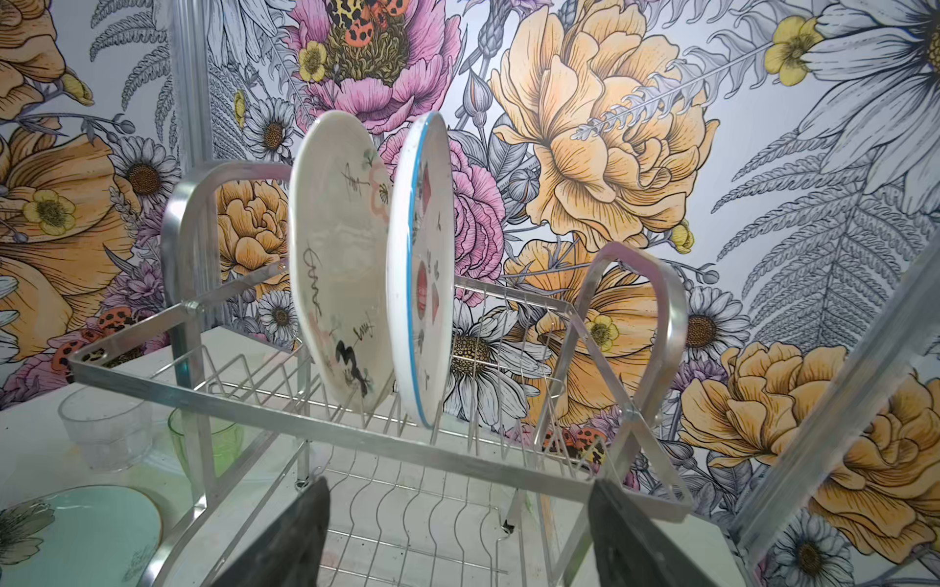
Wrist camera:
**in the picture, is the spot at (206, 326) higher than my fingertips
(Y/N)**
Y.

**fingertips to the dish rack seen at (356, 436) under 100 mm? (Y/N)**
Y.

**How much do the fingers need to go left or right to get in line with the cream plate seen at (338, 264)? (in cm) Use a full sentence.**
The off-center distance of the cream plate seen at (338, 264) from the gripper centerline is 8.2 cm to the left.

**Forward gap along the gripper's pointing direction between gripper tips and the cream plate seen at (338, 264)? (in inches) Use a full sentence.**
Ignoring sideways offset, the cream plate seen at (338, 264) is ahead of the fingertips along the gripper's axis by 6.2 in.

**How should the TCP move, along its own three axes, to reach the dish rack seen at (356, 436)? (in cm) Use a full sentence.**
Move 4.5 cm to the left, 2.6 cm down and 4.8 cm forward.

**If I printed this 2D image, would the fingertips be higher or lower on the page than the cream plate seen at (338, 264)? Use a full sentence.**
The fingertips are lower in the 2D image.

